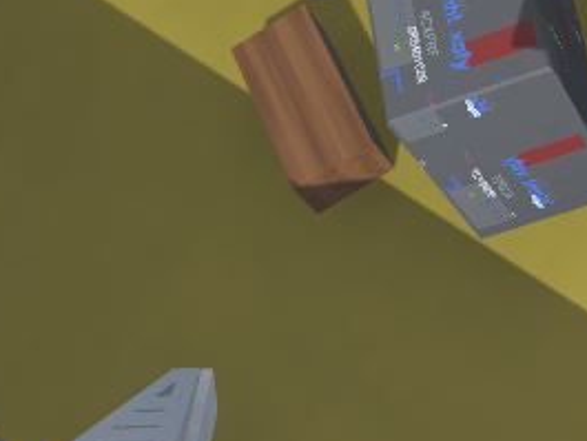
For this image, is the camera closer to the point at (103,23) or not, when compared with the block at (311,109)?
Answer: no
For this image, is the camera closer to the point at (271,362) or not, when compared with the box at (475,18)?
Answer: no
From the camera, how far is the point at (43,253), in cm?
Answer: 45.7 centimeters.
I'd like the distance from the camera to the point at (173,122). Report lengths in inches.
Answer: Estimated at 18.0 inches.
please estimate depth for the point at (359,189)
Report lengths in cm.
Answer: 41.7 centimeters.
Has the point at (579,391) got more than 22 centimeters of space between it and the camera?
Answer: yes
